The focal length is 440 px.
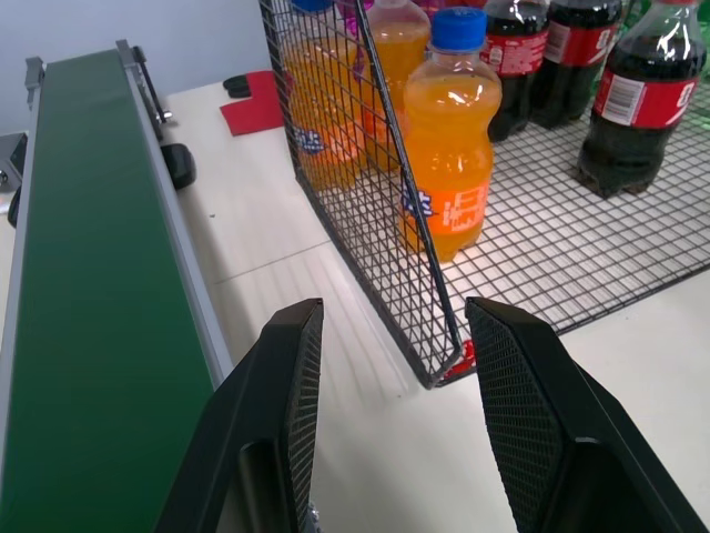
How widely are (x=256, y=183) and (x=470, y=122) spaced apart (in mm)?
231

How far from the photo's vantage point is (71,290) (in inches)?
8.73

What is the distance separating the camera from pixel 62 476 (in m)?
0.15

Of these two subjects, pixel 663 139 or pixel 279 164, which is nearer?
pixel 663 139

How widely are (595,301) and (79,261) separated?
0.31m

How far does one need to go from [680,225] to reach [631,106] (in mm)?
101

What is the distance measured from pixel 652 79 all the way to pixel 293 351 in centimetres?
33.3

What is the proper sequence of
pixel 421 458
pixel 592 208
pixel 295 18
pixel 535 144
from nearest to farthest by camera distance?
pixel 421 458 < pixel 295 18 < pixel 592 208 < pixel 535 144

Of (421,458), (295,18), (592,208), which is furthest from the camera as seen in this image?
(592,208)

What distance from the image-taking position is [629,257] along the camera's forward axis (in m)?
0.31

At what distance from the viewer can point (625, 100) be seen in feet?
0.99

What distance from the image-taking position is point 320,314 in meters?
0.10

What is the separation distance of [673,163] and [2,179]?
63.6 centimetres

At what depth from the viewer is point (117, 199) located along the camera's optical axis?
0.28m

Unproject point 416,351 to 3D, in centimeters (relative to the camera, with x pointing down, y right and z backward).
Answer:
(4.9, 3.7, -26.5)

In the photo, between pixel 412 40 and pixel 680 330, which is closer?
pixel 680 330

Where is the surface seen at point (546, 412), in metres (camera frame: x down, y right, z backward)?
(0.021, 0.028, -0.064)

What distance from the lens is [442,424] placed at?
0.23 meters

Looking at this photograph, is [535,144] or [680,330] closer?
[680,330]

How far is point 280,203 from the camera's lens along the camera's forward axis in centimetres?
39.2

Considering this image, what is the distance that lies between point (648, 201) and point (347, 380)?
0.29 metres

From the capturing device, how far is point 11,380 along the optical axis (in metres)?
0.18

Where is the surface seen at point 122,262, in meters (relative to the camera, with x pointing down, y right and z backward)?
(-0.005, -0.127, -0.236)
